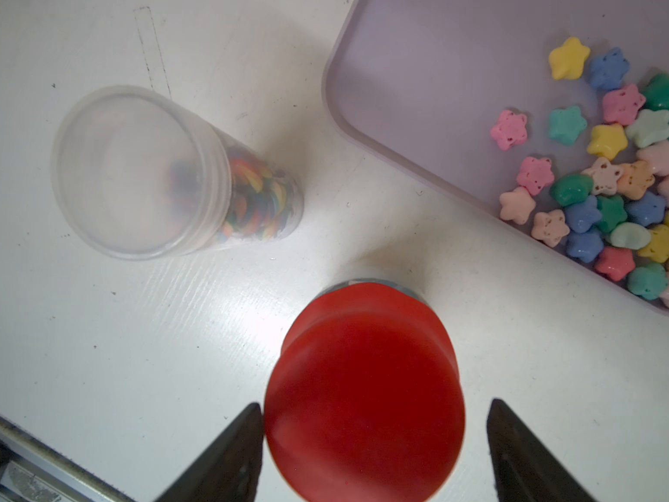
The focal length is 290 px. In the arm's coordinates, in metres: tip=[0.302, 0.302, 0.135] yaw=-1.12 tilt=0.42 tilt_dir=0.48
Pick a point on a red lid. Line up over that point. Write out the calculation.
Red lid: at (366, 412)
Going straight down, the gripper lands at: (370, 420)
Gap right in the picture ≈ -0.001 m
Gap up in the picture ≈ 0.006 m
Picture right, in the arm's axes = (cos(yaw), sin(yaw)) = (cos(-1.12), sin(-1.12)) = (0.436, -0.900)
Picture up, in the arm's axes = (-sin(yaw), cos(yaw)) = (0.900, 0.436)
Move = gap right × picture right + gap up × picture up = -0.001 × (0.436, -0.900) + 0.006 × (0.900, 0.436) = (0.005, 0.004) m
Goal = tip + move = (0.302, 0.302) + (0.005, 0.004) = (0.307, 0.306) m
Length of the move = √(0.005² + 0.004²) = 0.006 m
Already lined up (within 0.02 m)? 0.006 < 0.02, so yes
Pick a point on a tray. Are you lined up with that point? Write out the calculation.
Tray: at (429, 63)
Going straight down, the gripper lands at: (370, 420)
Gap right in the picture ≈ 0.038 m
Gap up in the picture ≈ 0.171 m
Picture right, in the arm's axes = (cos(yaw), sin(yaw)) = (cos(-1.12), sin(-1.12)) = (0.436, -0.900)
Picture up, in the arm's axes = (-sin(yaw), cos(yaw)) = (0.900, 0.436)
Move = gap right × picture right + gap up × picture up = 0.038 × (0.436, -0.900) + 0.171 × (0.900, 0.436) = (0.170, 0.040) m
Goal = tip + move = (0.302, 0.302) + (0.170, 0.040) = (0.472, 0.342) m
Length of the move = √(0.170² + 0.040²) = 0.175 m
Lined up (within 0.02 m)? 0.175 ≥ 0.02, so no
